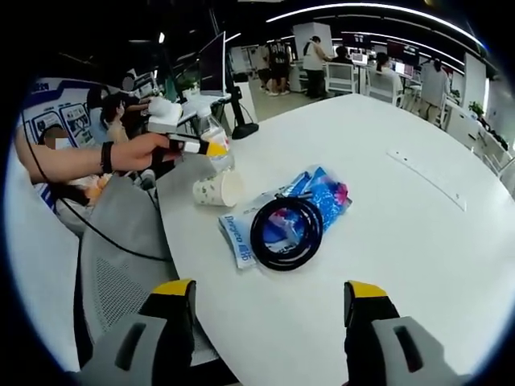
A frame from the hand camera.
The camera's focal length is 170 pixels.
- Guess the length of the paper cup near (x=220, y=189).
- 10 cm
- Checking: how far is the paper cup near (x=220, y=189) from my camera right now?
- 30 cm
- Tell me the width of the paper cup near (x=220, y=189) in the real world.
- 6 cm
